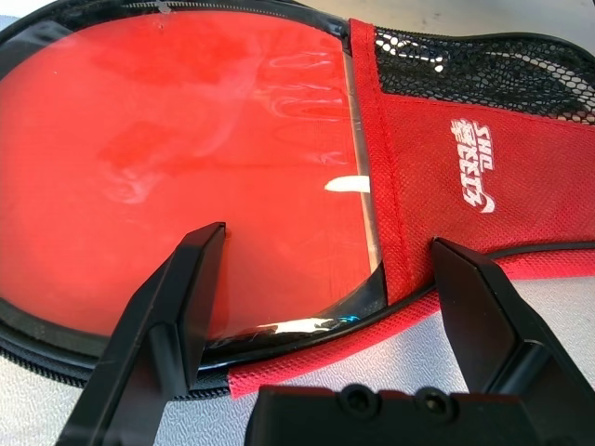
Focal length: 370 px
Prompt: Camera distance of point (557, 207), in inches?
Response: 5.4

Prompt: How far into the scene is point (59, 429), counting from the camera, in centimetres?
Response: 11.2

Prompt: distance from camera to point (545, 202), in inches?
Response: 5.4

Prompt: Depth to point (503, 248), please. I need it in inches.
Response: 5.3

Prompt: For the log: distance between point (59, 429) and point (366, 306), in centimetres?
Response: 10.3

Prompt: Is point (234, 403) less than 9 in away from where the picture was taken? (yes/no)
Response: yes

